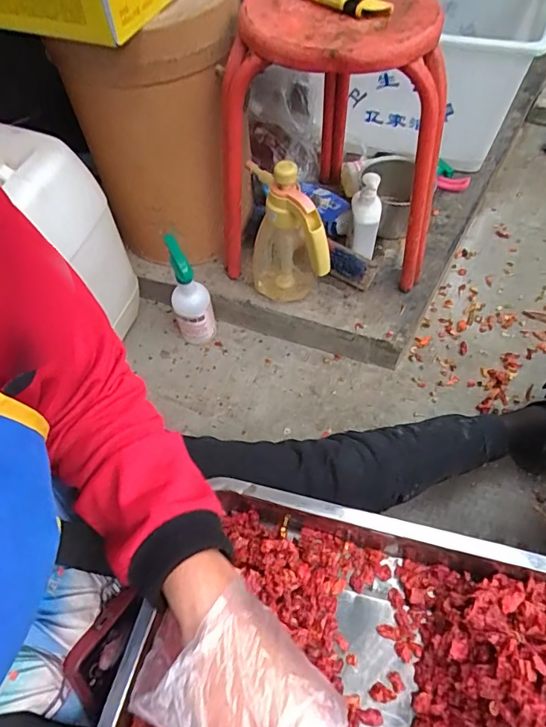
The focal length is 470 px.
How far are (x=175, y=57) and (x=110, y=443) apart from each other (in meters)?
0.59

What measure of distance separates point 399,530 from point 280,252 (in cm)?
56.5

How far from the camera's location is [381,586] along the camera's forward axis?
41.4 centimetres

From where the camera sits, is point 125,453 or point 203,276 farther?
point 203,276

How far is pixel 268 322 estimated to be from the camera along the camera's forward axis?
3.105ft

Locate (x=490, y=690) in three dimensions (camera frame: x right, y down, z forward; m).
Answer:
(0.154, 0.231, 0.335)

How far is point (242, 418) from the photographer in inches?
36.01

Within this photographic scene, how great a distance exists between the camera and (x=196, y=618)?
0.27 meters

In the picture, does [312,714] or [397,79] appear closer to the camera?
[312,714]

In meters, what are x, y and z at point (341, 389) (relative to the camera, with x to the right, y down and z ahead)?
(0.135, 0.050, 0.927)

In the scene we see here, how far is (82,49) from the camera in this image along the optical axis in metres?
0.65

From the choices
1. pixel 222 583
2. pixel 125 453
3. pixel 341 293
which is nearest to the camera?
pixel 222 583

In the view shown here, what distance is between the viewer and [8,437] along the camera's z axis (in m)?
0.22

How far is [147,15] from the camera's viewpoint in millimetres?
610

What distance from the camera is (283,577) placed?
0.40 meters

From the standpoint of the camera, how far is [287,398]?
919 mm

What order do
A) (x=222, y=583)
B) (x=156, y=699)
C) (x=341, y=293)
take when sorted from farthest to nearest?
(x=341, y=293) > (x=222, y=583) > (x=156, y=699)

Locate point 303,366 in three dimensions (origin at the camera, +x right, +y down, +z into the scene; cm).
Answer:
(6.1, 0.7, 93.7)

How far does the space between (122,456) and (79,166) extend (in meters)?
0.55

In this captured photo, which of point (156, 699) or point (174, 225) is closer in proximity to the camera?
point (156, 699)

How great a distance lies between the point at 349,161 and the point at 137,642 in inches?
37.91

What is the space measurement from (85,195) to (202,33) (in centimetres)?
29.2

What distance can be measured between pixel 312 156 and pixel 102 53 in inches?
19.45
